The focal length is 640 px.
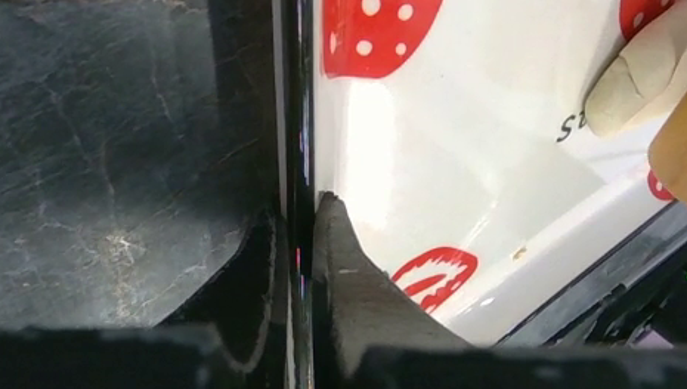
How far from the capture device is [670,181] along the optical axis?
220mm

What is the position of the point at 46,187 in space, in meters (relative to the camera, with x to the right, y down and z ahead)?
(-0.051, -0.001, 0.107)

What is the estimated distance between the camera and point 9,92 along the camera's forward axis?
0.092 m

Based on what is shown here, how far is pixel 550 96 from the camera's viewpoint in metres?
0.207

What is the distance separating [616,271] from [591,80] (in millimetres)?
249

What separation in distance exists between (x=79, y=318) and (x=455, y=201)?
12.0 cm

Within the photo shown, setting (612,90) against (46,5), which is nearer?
(46,5)

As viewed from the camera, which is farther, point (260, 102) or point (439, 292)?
point (439, 292)

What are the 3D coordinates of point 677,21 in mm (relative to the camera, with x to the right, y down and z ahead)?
(112, -58, 214)

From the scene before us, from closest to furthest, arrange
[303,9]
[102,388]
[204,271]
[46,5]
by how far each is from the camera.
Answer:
[102,388] < [46,5] < [303,9] < [204,271]

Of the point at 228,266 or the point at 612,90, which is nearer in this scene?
the point at 228,266

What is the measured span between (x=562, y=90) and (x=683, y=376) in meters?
0.189

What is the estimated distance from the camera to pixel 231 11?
0.357 ft

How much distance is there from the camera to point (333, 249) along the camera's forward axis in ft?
0.365

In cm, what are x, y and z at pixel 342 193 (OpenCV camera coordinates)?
(-0.1, -0.1, 16.2)

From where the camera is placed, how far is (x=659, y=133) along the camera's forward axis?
0.225 meters

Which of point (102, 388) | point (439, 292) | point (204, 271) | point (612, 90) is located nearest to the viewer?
point (102, 388)

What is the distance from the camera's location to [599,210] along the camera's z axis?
316 mm

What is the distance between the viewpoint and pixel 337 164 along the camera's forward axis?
6.03 inches

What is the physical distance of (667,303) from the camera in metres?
0.528

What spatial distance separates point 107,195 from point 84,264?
0.016m

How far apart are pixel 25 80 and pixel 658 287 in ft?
1.706

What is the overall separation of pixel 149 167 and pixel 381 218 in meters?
0.081
